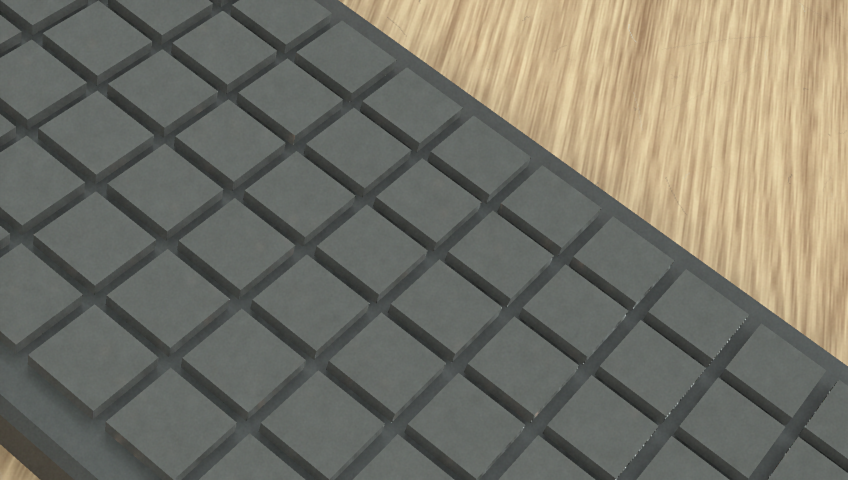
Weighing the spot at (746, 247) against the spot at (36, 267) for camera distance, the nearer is the spot at (36, 267).
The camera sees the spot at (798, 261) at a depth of 33 centimetres.
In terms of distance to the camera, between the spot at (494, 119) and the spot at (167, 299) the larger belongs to the spot at (494, 119).
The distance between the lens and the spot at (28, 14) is 30 centimetres.
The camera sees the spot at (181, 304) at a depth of 27 centimetres.
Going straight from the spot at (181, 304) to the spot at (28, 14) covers 8 centimetres.
